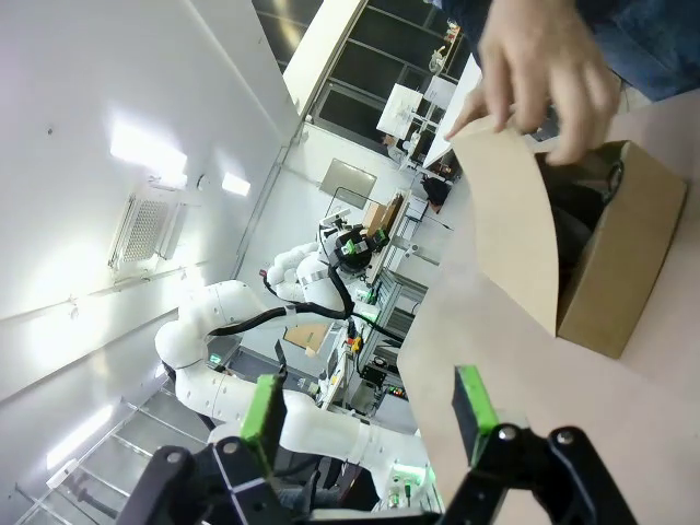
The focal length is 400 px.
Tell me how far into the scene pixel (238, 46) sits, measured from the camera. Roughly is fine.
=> 280 cm.
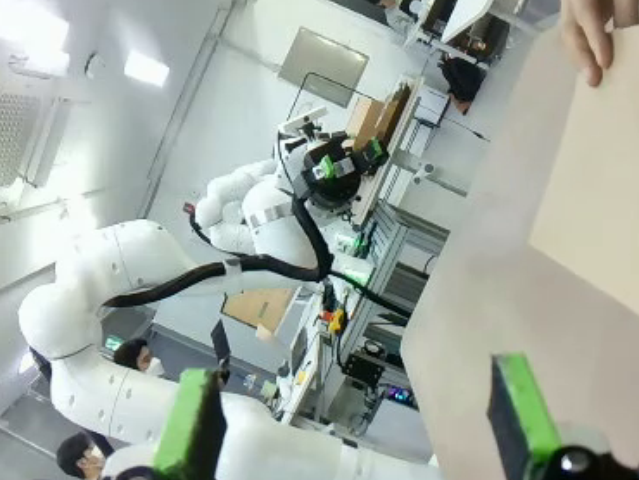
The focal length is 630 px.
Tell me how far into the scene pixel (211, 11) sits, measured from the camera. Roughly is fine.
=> 523 cm.
